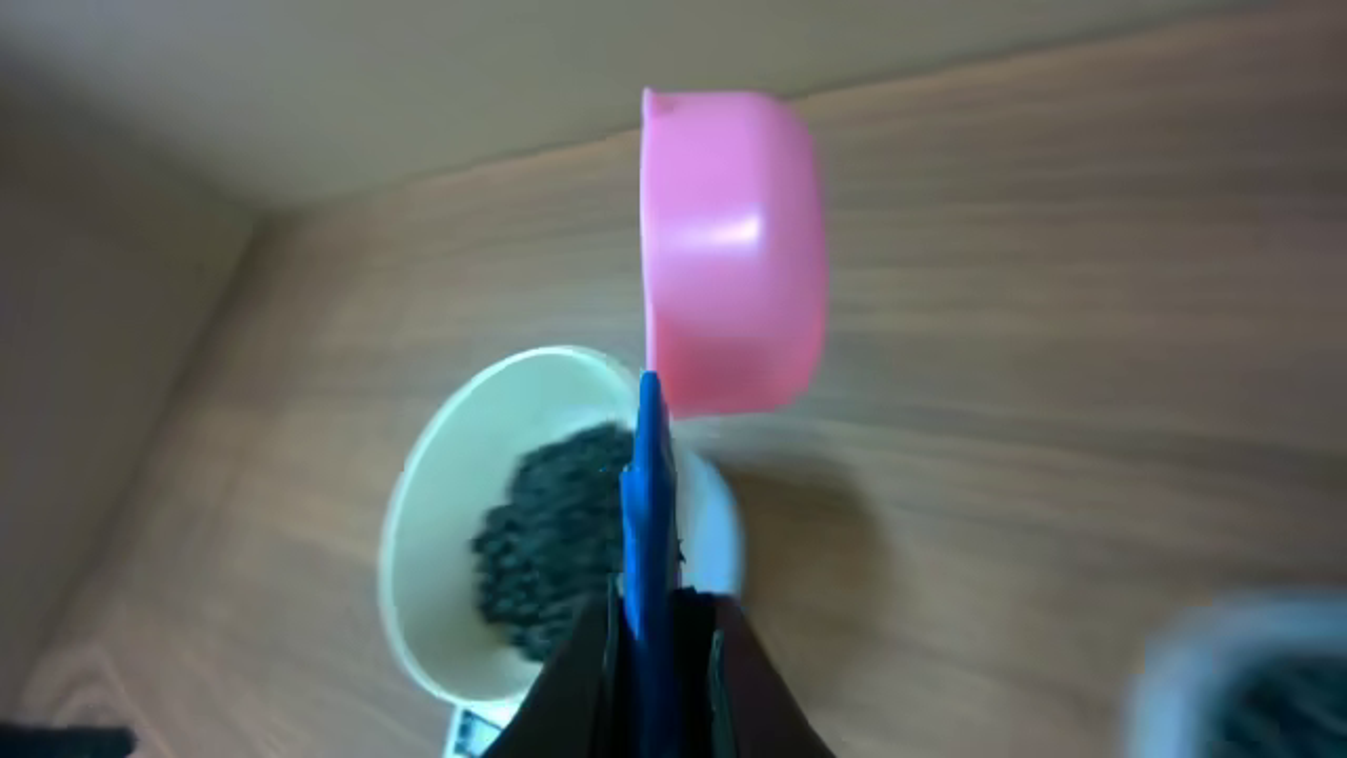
Q: I'm curious how wide the pink scoop is. Give it in centimetres. Reply in plain English.
A: It's about 3.5 cm across.
Q: What is the real-world size of the pink scoop at its longest? Give it in centimetres. Reply in plain English.
A: around 6.6 cm
